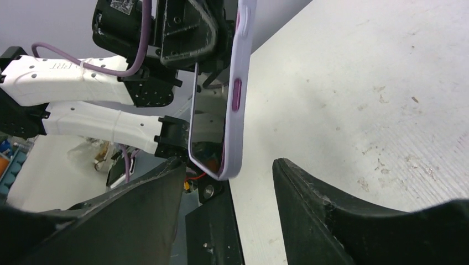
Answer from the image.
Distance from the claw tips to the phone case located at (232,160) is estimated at 0.3 inches.
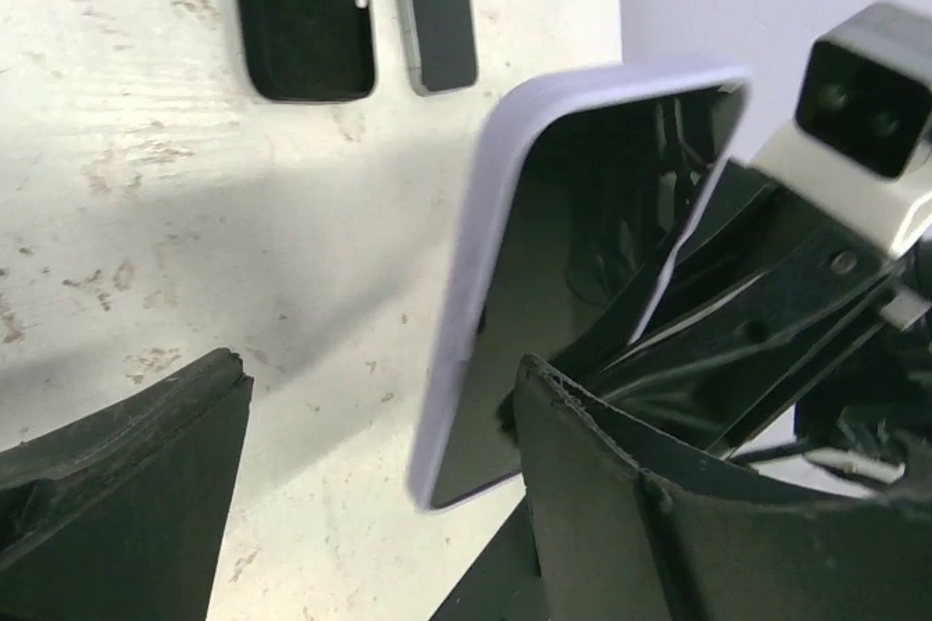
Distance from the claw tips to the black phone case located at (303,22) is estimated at 7.1 inches.
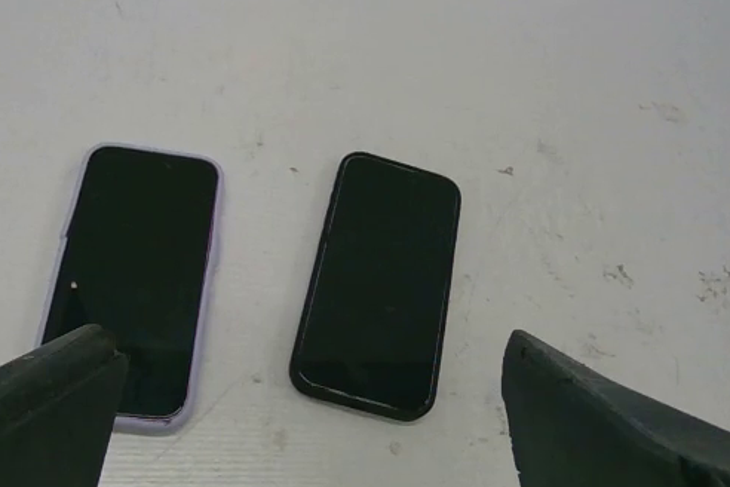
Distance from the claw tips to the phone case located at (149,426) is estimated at 6.8 inches.
